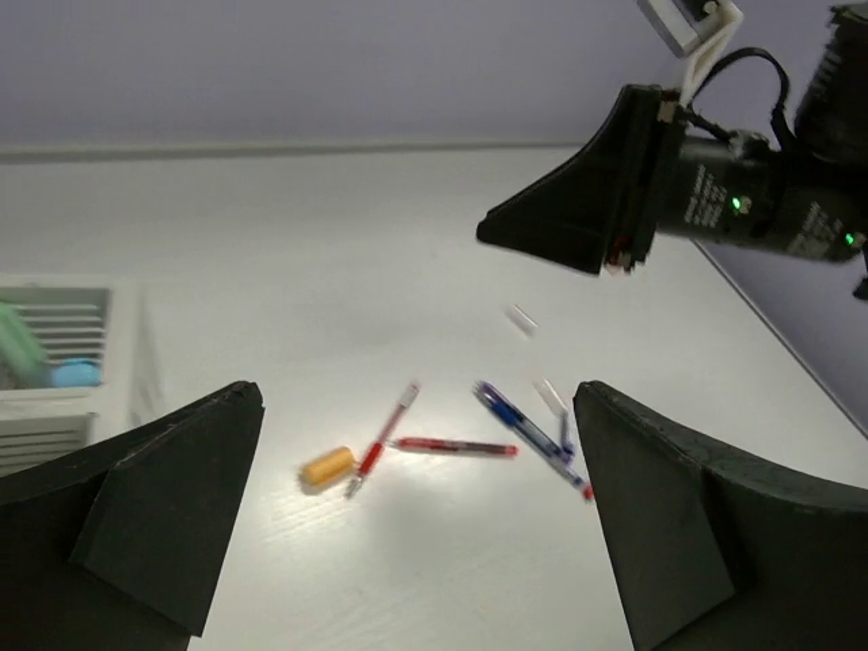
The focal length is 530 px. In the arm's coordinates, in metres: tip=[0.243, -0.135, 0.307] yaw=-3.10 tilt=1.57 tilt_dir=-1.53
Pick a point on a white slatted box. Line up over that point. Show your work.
White slatted box: at (91, 319)
Where the gripper would land: (300, 613)
Error right in the image: about -0.170 m
Error up in the image: about 0.143 m
Image right, in the arm's axes = (cos(yaw), sin(yaw)) = (cos(-3.10), sin(-3.10)) = (-0.999, -0.042)
Image up, in the arm's axes = (-sin(yaw), cos(yaw)) = (0.042, -0.999)
Move = error right * image right + error up * image up = -0.170 * (-0.999, -0.042) + 0.143 * (0.042, -0.999) = (0.176, -0.136) m
Target = tip + move = (0.243, -0.135) + (0.176, -0.136) = (0.419, -0.271) m
Distance to move = sqrt(0.176^2 + (-0.136)^2) = 0.222 m
Already lined up (within 0.02 m)? 0.222 >= 0.02, so no
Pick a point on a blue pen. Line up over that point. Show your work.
Blue pen: at (490, 396)
Where the gripper would land: (300, 613)
Error right in the image: about 0.154 m
Error up in the image: about 0.204 m
Image right, in the arm's axes = (cos(yaw), sin(yaw)) = (cos(-3.10), sin(-3.10)) = (-0.999, -0.042)
Image up, in the arm's axes = (-sin(yaw), cos(yaw)) = (0.042, -0.999)
Move = error right * image right + error up * image up = 0.154 * (-0.999, -0.042) + 0.204 * (0.042, -0.999) = (-0.145, -0.210) m
Target = tip + move = (0.243, -0.135) + (-0.145, -0.210) = (0.098, -0.345) m
Distance to move = sqrt((-0.145)^2 + (-0.210)^2) = 0.255 m
Already lined up (within 0.02 m)? 0.255 >= 0.02, so no
